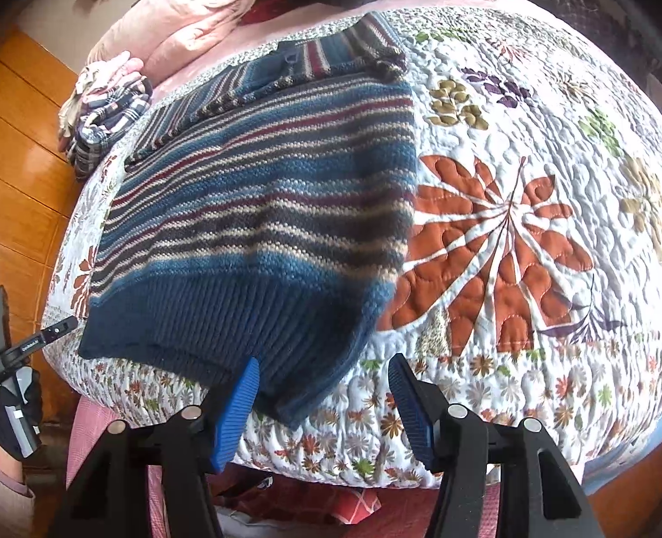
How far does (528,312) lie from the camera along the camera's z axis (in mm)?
131

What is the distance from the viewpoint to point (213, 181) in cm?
27.6

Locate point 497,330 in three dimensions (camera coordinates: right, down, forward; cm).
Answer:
(9.8, 3.4, 13.4)

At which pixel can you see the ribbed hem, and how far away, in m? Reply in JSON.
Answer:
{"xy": [217, 314], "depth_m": 0.209}

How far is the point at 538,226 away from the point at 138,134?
0.825m

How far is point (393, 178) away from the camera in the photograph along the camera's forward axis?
7.10 inches

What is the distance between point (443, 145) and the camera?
0.202 meters

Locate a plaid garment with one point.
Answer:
[111,116]

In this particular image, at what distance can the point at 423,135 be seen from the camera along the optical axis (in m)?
0.212

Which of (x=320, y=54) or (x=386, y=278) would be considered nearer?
(x=386, y=278)

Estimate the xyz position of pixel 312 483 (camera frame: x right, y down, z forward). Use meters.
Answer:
(-0.027, 0.331, 0.324)

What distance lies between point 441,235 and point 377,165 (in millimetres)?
71

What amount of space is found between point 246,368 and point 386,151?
0.179 meters

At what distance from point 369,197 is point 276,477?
45.0 cm

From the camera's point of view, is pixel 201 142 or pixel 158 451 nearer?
pixel 158 451

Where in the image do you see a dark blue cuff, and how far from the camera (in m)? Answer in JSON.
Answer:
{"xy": [288, 58], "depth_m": 0.308}

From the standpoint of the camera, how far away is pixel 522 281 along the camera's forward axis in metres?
0.142

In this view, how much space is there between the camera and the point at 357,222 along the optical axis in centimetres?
19.3

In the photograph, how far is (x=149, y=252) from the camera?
0.276m
